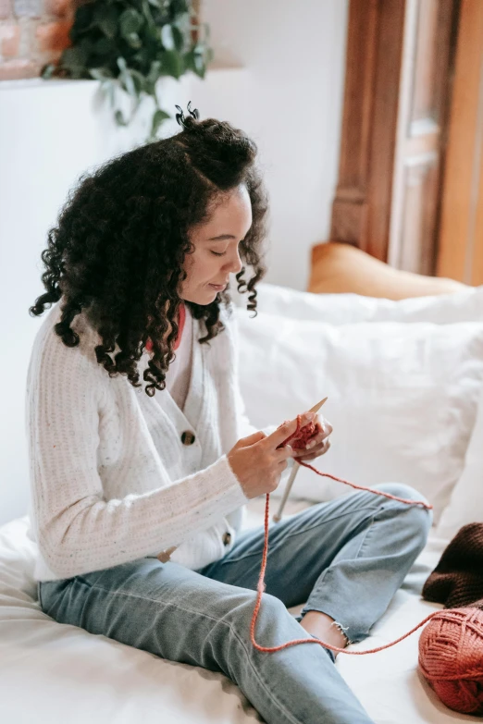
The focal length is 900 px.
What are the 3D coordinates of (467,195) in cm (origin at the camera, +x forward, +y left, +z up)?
(260, -66, 48)

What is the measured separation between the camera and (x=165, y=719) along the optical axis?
1.10m

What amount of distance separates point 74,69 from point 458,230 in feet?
4.27

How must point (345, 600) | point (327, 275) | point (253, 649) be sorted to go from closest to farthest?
point (253, 649) → point (345, 600) → point (327, 275)

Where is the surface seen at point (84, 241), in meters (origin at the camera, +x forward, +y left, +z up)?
(1.24, 0.22, 0.17)

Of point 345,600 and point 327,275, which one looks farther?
point 327,275

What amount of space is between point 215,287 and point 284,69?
4.05ft

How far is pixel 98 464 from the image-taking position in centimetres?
131

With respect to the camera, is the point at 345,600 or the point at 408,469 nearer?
the point at 345,600

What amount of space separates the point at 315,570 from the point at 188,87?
1240 mm

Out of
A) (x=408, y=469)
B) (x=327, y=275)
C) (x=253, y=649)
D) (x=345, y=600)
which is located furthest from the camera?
(x=327, y=275)

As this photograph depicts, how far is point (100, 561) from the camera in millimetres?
1220

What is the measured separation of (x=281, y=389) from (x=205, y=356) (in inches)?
13.2

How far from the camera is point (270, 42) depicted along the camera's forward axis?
233 centimetres

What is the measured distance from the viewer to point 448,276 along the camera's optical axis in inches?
108

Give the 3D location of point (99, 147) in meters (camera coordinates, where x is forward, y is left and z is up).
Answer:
(1.86, 0.30, 0.45)

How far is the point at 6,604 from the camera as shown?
4.46ft

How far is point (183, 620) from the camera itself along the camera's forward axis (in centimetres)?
121

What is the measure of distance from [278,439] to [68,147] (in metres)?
0.86

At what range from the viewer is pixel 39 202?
5.64 ft

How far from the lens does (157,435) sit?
1.37 metres

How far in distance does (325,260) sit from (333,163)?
30 centimetres

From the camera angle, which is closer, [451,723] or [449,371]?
[451,723]
